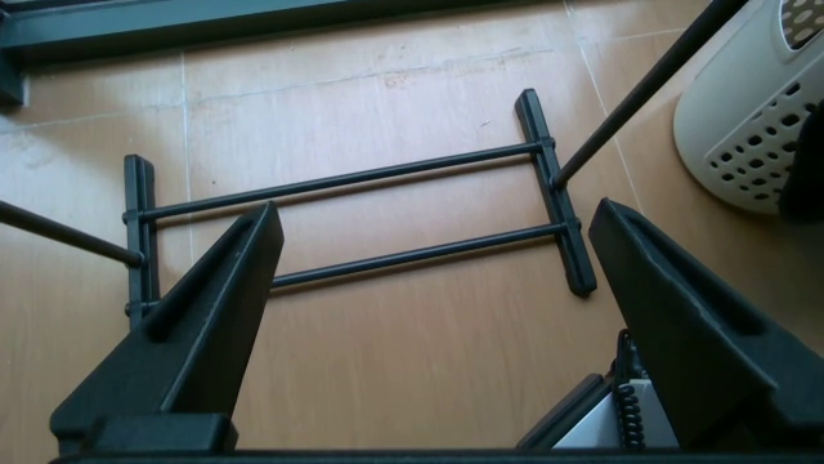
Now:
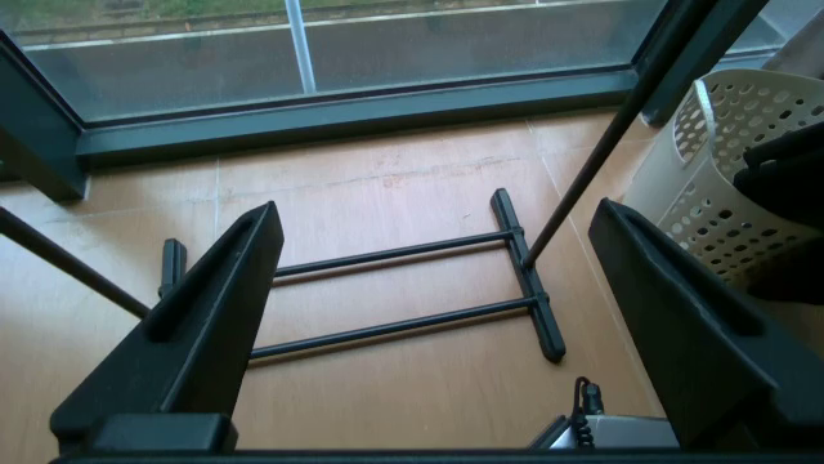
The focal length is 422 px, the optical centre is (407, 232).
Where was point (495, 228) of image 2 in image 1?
[519, 139]
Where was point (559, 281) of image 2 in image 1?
[593, 203]
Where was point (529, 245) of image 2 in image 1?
[561, 162]
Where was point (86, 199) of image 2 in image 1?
[27, 105]
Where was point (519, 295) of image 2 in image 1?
[545, 221]
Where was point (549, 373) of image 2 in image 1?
[576, 309]
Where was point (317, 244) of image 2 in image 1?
[306, 159]
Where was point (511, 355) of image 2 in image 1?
[534, 289]
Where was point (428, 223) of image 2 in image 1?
[439, 133]
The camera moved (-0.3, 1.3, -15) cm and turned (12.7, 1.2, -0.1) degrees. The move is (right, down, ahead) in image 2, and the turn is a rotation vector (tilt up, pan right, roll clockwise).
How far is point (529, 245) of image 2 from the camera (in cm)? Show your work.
Match in image 1: (561, 162)
Lens distortion: small
Corrected for the turn = (561, 162) rotated by (-12.7, -1.2, 0.1) degrees = (549, 257)
Parallax in x = 549 - 529 = 20 px
Pixels from centre = 549 - 407 = 142 px
Depth = (focal length * move right - pixels from centre * move ahead) / parallax = (422 * (-0.3) - 142 * (-15)) / 20 = (-126.6 - (-2130)) / 20 = 2003.4 / 20 = 100.2 cm
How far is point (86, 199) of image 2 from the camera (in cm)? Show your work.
Match in image 1: (27, 105)
Lens distortion: small
Corrected for the turn = (27, 105) rotated by (-12.7, -1.2, 0.1) degrees = (27, 200)
Parallax in x = 27 - 86 = -59 px
Pixels from centre = 27 - 407 = -380 px
Depth = (focal length * move right - pixels from centre * move ahead) / parallax = (422 * (-0.3) - (-380) * (-15)) / (-59) = (-126.6 - 5700) / (-59) = -5826.6 / (-59) = 98.8 cm
